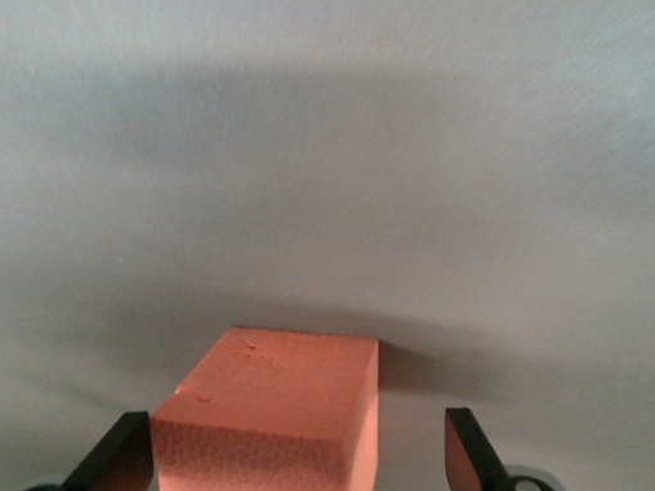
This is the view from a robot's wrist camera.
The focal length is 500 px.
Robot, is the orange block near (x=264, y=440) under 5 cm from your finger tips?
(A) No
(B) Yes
(B) Yes
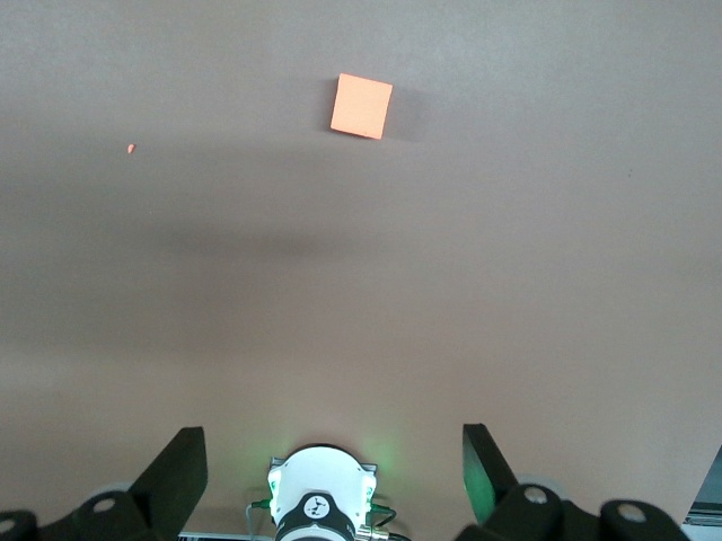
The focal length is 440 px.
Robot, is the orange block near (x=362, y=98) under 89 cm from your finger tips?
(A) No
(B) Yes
(B) Yes
